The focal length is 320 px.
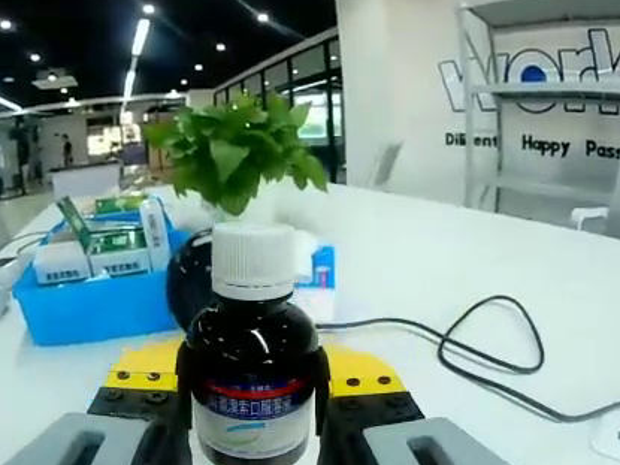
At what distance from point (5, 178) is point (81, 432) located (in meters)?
6.908

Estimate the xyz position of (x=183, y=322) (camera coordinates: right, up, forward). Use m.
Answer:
(-0.092, -0.069, 0.216)

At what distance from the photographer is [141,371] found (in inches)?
3.12

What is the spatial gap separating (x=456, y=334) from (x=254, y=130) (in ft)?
1.535

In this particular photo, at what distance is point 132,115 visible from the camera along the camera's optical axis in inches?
207.01

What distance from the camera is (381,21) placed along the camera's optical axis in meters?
2.442

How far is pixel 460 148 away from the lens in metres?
2.389

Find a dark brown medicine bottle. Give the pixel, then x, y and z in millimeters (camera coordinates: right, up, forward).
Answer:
(251, 390), at (-16, -49, 87)

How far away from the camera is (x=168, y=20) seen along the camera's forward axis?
3.194 meters

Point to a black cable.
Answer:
(490, 349)

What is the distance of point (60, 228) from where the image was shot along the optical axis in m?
0.442

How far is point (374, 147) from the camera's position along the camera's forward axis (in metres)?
2.970

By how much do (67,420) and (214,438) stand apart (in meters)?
0.057

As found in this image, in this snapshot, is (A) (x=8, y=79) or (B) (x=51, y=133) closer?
(A) (x=8, y=79)

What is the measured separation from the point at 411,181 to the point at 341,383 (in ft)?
9.822

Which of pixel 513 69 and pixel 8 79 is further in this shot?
pixel 8 79

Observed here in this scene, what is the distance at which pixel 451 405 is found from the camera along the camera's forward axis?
0.697ft

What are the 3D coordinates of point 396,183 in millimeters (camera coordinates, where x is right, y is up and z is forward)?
(862, 465, 3024)

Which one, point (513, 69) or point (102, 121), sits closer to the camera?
point (513, 69)
